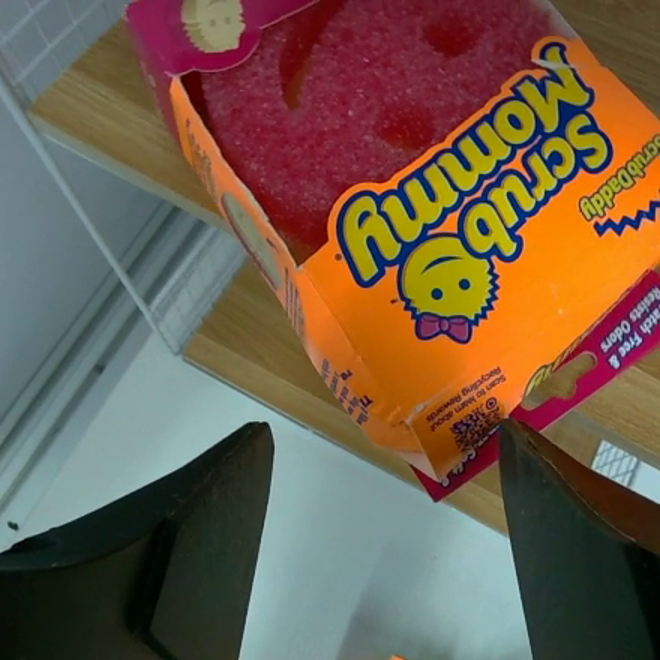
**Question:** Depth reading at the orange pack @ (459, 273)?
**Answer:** approx. 13.5 cm

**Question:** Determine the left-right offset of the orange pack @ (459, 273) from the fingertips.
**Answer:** right by 1.7 cm

